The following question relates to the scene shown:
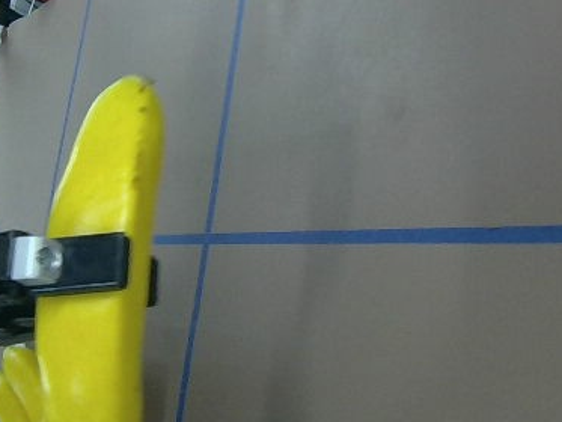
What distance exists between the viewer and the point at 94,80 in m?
0.936

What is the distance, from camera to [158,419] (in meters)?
0.654

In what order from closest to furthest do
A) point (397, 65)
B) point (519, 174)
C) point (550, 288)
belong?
1. point (550, 288)
2. point (519, 174)
3. point (397, 65)

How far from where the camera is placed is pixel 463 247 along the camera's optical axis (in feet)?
1.408

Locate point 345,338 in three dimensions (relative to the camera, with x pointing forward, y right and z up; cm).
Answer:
(49.1, 4.6, -9.0)

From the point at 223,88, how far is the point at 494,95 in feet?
1.037

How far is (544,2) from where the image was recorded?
416 millimetres

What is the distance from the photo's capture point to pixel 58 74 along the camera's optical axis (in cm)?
105.1

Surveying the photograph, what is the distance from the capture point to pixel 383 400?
455 millimetres

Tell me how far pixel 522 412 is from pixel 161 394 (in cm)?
37.4

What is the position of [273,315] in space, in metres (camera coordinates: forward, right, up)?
(0.557, -0.006, -0.083)

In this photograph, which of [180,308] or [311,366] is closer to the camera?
[311,366]

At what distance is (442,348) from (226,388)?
0.731 ft

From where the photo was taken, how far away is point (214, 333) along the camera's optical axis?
614mm

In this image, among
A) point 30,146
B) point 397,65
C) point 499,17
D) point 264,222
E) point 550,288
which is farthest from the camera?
point 30,146

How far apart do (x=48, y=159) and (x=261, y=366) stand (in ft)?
1.930

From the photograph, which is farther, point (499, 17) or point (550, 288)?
point (499, 17)

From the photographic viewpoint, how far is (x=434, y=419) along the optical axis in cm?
42.2

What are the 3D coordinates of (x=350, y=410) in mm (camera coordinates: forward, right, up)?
(475, 47, -135)

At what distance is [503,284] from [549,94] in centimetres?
11.4

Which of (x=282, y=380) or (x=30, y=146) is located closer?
(x=282, y=380)

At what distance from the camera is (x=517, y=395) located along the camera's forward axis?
1.258 ft

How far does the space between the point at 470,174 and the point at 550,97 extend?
6.7 centimetres
